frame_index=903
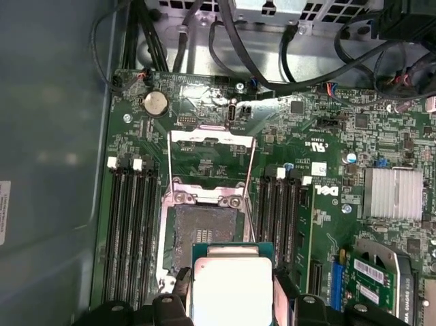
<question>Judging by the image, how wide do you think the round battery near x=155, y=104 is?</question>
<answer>0.020 m.</answer>
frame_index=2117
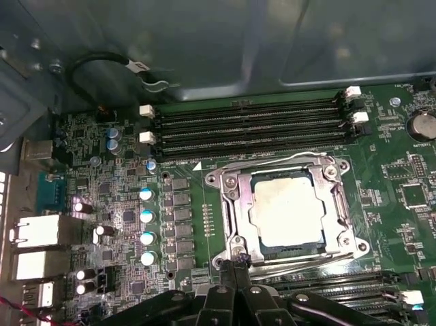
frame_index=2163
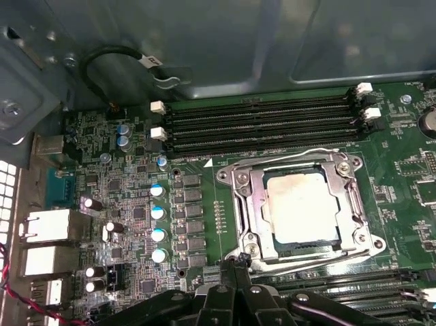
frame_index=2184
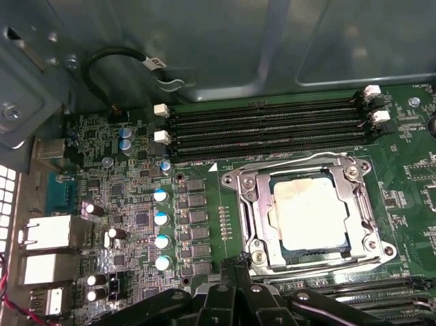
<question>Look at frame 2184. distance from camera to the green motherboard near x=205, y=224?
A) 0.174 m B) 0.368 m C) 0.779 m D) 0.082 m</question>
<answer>A</answer>
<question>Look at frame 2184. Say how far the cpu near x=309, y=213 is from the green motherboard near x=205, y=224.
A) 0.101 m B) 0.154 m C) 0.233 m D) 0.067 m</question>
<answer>D</answer>
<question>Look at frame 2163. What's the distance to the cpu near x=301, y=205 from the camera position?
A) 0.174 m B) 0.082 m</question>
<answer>A</answer>
